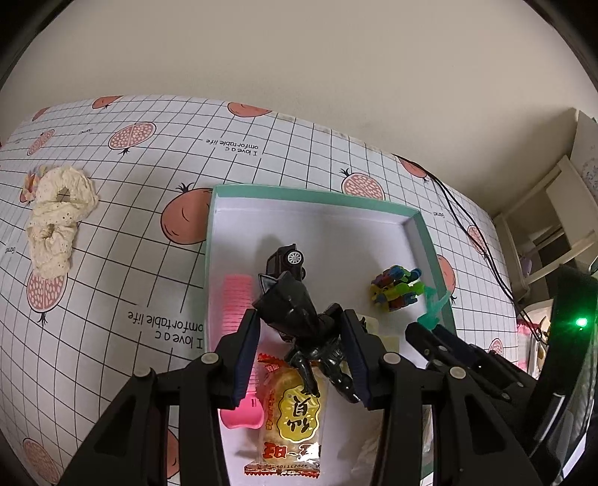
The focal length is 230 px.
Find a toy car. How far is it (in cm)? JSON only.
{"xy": [287, 258], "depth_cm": 16.6}
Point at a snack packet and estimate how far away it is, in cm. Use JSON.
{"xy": [289, 446], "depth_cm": 11.4}
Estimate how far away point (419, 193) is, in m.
0.318
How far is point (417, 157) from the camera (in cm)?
38.2
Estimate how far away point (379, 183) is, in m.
0.295
